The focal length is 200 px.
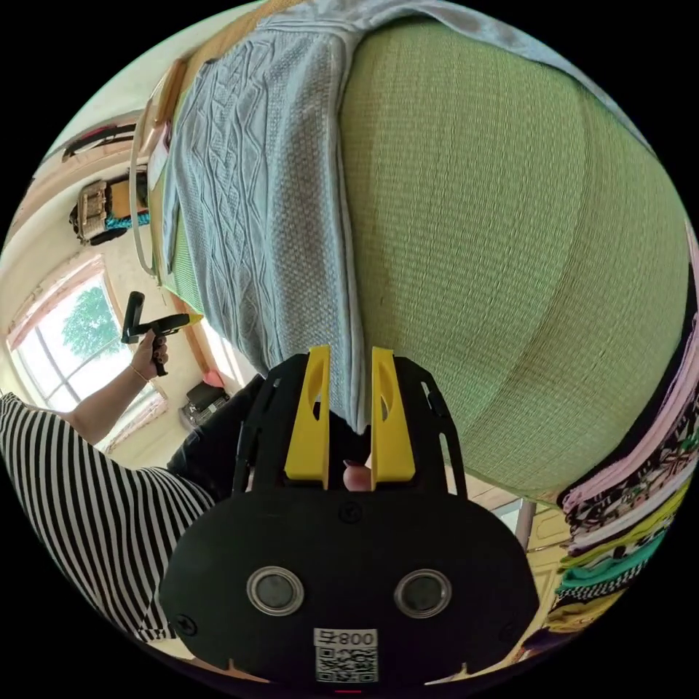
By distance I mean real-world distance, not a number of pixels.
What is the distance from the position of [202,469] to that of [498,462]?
0.52m

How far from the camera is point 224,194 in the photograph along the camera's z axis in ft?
0.69

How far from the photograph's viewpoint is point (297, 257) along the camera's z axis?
0.18 meters

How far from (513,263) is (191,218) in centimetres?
51.6

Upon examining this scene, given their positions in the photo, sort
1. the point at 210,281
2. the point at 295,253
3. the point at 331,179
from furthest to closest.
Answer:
the point at 210,281, the point at 295,253, the point at 331,179

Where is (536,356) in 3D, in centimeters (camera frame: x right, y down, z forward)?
(14.6, 0.1, 12.4)

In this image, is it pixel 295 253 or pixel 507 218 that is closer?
pixel 507 218

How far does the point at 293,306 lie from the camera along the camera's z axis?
0.22 meters

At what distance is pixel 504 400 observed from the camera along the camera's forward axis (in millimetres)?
155

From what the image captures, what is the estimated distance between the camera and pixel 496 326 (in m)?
0.14

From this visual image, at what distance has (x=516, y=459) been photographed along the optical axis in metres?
0.17

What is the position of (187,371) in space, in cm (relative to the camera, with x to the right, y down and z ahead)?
(-324.6, 32.0, 323.4)

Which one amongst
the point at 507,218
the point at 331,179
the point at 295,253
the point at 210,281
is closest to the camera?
the point at 507,218

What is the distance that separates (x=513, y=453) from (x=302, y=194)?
341 mm

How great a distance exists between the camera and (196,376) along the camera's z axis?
3456 mm

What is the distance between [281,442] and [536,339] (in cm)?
18.0

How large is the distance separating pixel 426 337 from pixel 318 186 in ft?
0.54

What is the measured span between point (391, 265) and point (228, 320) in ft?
1.07

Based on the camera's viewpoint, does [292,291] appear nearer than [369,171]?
No

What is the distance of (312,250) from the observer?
0.18 meters

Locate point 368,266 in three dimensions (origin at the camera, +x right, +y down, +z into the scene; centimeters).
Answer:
(1.4, -7.8, 17.0)

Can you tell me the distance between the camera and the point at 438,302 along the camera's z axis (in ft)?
0.50

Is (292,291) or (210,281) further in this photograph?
(210,281)
